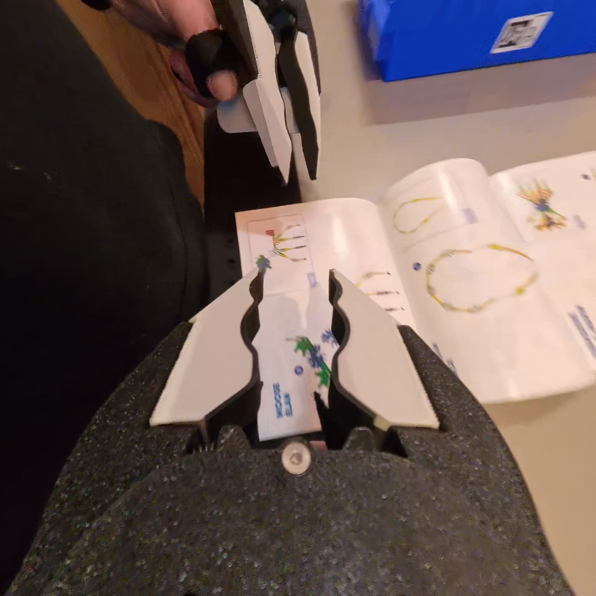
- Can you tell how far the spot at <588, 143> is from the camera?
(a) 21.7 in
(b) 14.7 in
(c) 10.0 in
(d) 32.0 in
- c
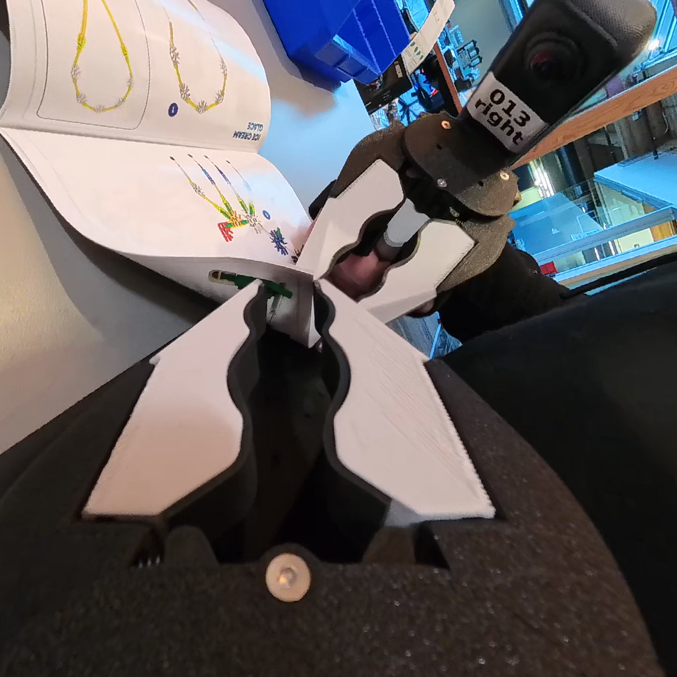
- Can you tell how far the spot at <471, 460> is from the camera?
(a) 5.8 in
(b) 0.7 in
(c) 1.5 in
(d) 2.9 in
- d
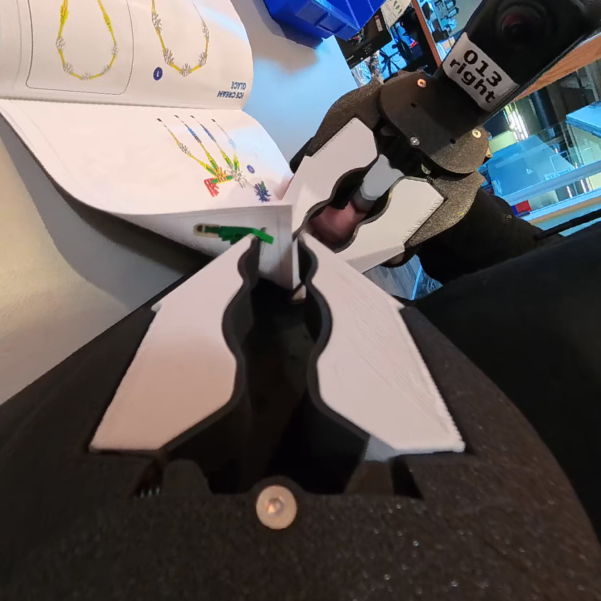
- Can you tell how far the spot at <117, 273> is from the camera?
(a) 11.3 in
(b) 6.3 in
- b
